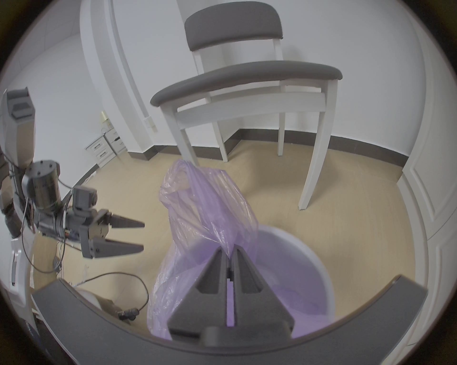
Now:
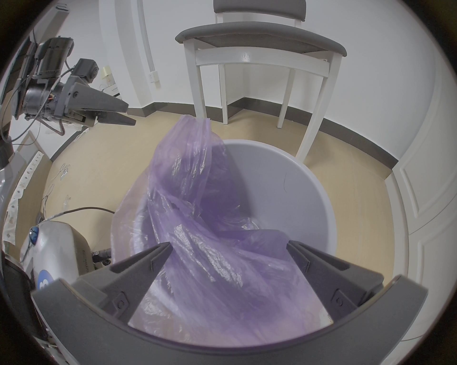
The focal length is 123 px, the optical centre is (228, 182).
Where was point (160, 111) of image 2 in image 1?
[161, 153]
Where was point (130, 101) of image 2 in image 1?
[130, 146]
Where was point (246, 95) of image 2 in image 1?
[241, 127]
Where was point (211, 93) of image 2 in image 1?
[205, 135]
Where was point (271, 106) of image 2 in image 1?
[268, 133]
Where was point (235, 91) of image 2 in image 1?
[229, 126]
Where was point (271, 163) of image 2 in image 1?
[274, 243]
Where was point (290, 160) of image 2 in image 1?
[292, 244]
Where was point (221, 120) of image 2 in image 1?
[220, 158]
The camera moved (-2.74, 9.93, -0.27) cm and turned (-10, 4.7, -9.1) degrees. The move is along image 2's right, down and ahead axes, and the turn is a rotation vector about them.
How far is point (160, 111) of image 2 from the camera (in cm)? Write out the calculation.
In image 1: (161, 153)
Lens distortion: too large to triangulate
Depth ~ 96.7 cm
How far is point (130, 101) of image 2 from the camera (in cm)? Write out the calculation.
In image 1: (130, 146)
Lens distortion: too large to triangulate
Depth ~ 88.6 cm
